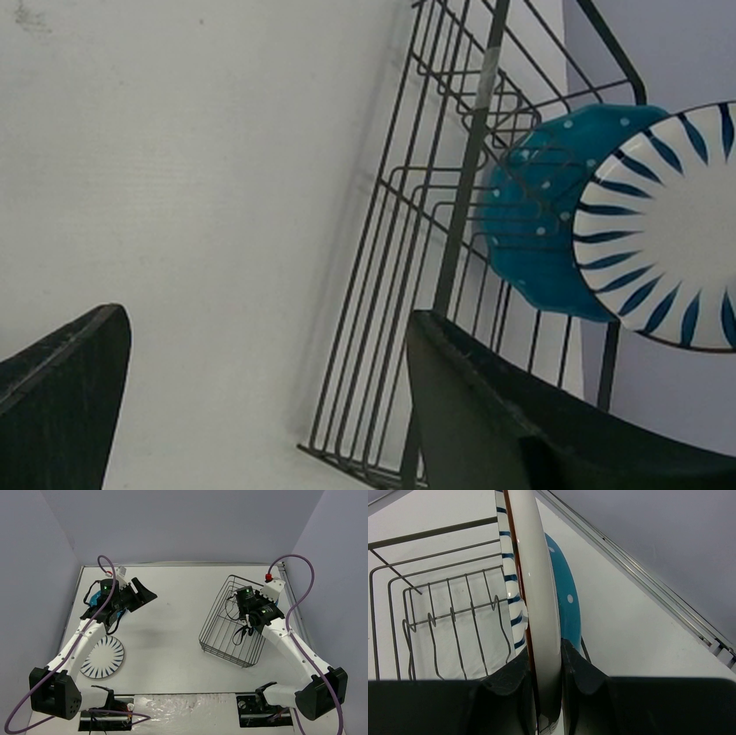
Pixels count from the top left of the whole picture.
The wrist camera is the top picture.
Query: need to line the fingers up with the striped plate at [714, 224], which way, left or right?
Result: Right
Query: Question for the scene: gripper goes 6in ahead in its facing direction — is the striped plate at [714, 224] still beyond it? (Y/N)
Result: Y
